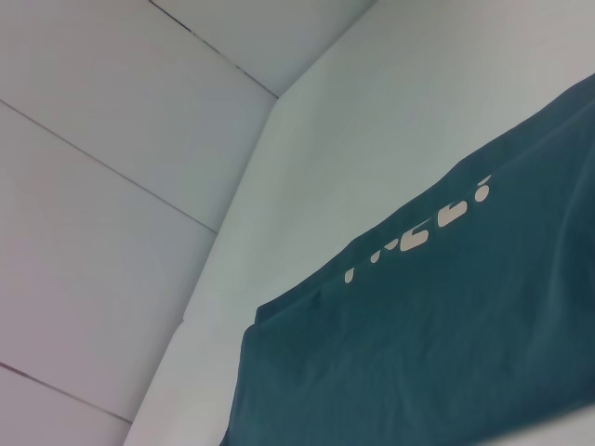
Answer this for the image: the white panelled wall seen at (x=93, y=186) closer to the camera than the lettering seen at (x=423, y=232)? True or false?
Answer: false
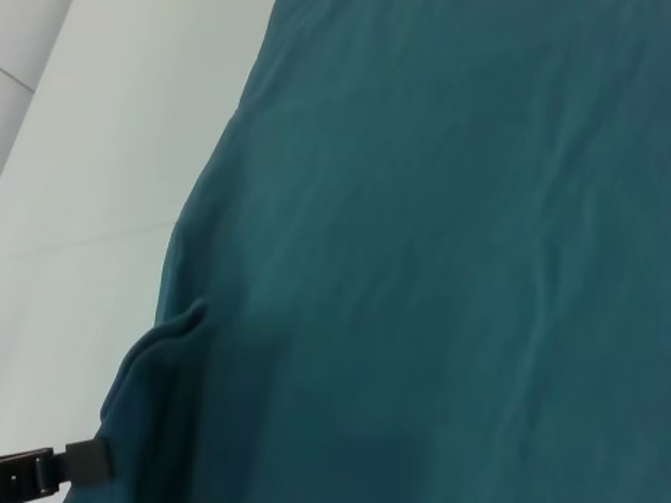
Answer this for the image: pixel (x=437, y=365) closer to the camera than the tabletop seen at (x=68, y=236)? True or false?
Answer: true
